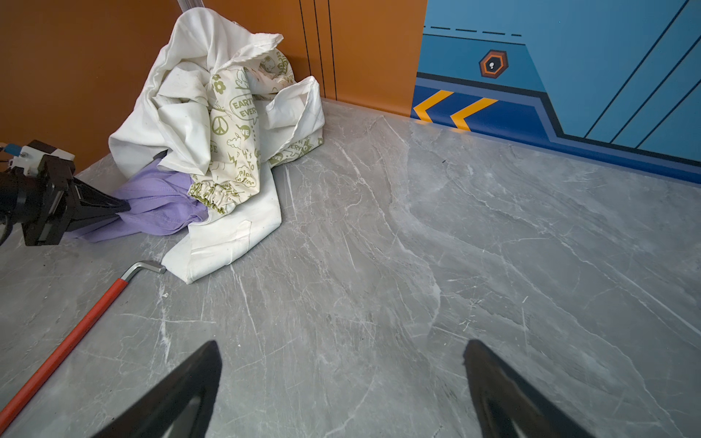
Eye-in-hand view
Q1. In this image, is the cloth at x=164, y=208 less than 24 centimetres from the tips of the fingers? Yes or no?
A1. no

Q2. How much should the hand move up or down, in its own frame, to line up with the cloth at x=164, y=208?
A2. down: 9.3 centimetres

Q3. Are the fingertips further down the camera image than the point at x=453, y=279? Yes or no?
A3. yes

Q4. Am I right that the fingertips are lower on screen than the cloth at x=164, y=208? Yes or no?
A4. yes

